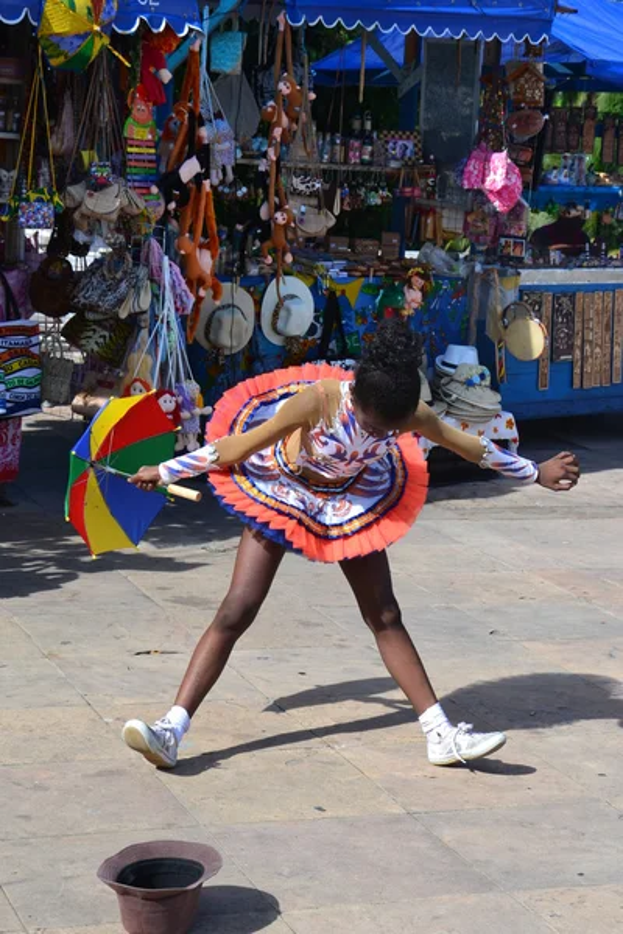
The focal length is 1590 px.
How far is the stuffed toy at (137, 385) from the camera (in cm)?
925.0
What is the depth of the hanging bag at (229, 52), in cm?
966.4
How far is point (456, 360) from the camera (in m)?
10.984
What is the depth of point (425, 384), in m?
10.688
